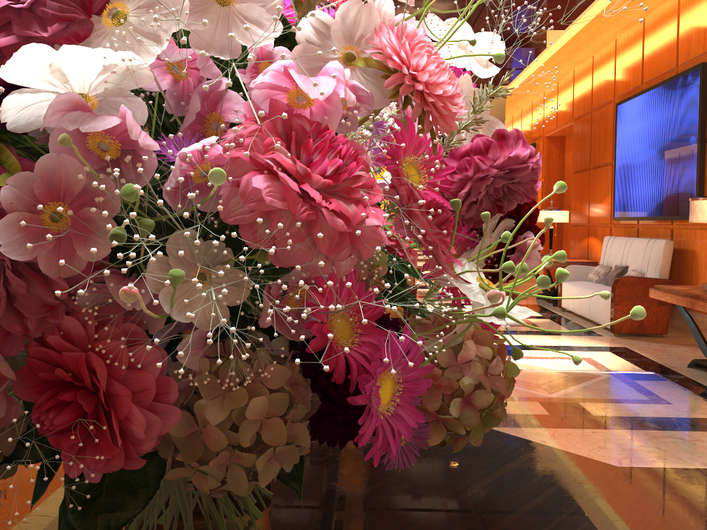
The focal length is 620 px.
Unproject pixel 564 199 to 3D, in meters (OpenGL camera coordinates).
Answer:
(3.74, 1.17, -10.98)

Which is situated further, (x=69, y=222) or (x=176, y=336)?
(x=176, y=336)

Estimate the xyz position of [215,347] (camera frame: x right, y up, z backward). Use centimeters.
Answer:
(-9, -6, -43)

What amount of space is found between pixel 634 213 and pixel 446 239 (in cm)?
737

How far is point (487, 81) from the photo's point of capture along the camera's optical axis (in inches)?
376

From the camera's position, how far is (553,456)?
87 centimetres

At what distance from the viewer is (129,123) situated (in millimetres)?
316

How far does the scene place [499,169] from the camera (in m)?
0.51

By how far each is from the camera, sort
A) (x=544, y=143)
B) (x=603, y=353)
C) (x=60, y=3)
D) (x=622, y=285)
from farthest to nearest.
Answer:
1. (x=544, y=143)
2. (x=622, y=285)
3. (x=603, y=353)
4. (x=60, y=3)

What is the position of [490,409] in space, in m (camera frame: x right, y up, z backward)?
(0.11, -0.12, -0.51)

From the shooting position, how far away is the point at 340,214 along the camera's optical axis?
1.15 ft

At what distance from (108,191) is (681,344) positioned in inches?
243

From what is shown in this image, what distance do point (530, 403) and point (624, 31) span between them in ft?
25.5

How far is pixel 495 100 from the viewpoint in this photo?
1551 cm

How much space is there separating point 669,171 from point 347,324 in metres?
6.73

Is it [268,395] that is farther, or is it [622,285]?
[622,285]

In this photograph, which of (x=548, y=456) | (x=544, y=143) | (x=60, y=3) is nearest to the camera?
(x=60, y=3)

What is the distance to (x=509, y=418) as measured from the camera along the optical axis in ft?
3.41

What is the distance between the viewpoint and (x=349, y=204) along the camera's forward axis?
1.16 ft

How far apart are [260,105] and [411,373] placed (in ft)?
0.68

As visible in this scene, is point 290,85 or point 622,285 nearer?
point 290,85

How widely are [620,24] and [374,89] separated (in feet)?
27.9

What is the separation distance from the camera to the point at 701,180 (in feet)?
18.7
